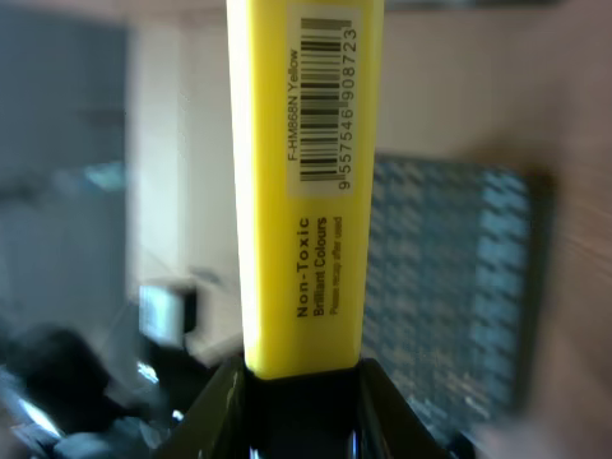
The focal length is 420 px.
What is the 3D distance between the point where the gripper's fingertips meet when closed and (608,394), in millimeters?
391

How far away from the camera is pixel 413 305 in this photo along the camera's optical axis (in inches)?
21.32

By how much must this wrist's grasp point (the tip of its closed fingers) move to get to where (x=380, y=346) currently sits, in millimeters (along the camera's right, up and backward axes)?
(101, -124, -468)

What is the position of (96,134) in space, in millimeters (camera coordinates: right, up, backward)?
(-1219, 553, -2398)

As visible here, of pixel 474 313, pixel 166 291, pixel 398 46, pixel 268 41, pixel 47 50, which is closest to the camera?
pixel 268 41

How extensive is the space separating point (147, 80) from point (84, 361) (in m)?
0.791

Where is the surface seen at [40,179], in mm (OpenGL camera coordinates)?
(-1460, 277, -2263)

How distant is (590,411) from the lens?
0.394m

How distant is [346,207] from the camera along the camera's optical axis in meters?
0.075

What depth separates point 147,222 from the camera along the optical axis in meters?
0.996

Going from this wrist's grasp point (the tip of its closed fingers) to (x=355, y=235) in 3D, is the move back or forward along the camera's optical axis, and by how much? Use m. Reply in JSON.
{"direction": "back", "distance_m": 0.018}

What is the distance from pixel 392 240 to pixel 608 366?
25.7 cm

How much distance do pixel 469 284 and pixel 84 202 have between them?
2.502 meters

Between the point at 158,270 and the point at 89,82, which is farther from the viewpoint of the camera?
the point at 89,82

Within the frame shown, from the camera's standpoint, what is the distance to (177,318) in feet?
0.994

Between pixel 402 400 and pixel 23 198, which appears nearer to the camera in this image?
pixel 402 400

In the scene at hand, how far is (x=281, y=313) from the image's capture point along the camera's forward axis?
3.11 inches

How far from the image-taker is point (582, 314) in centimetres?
42.4

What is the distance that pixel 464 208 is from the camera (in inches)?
19.98

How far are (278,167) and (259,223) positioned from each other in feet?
0.035

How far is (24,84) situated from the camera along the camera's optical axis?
2.063 m

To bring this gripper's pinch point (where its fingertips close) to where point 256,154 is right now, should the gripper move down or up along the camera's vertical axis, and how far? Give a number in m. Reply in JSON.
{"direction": "up", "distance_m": 0.047}

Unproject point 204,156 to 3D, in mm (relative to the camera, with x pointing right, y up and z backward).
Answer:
(-226, 164, -925)

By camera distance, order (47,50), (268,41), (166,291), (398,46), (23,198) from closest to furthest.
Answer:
(268,41) < (166,291) < (398,46) < (47,50) < (23,198)

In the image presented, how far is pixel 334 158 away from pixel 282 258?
0.020m

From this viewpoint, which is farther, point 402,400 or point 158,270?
point 158,270

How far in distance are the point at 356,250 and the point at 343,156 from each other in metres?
0.018
